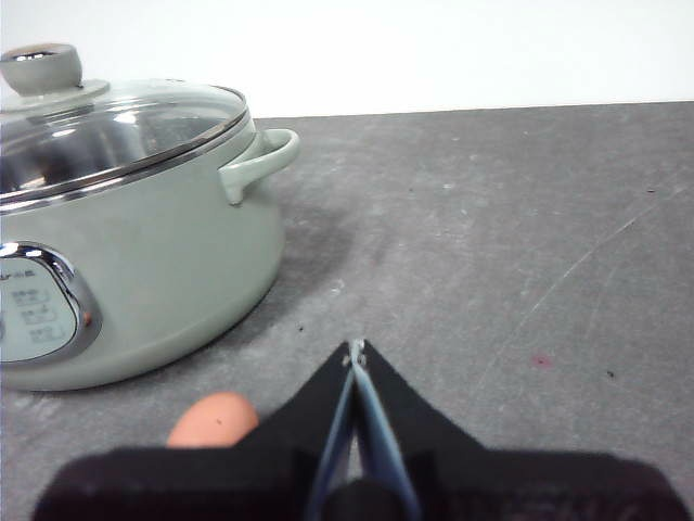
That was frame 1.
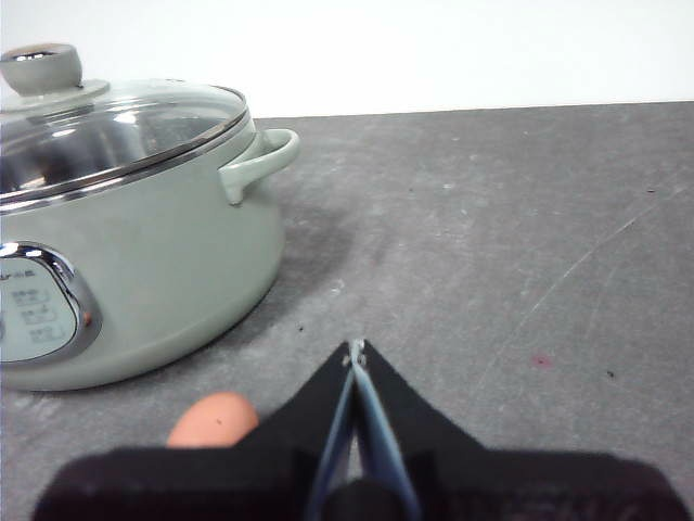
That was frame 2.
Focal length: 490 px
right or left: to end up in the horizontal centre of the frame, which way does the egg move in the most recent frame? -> right
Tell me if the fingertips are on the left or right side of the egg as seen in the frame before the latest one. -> right
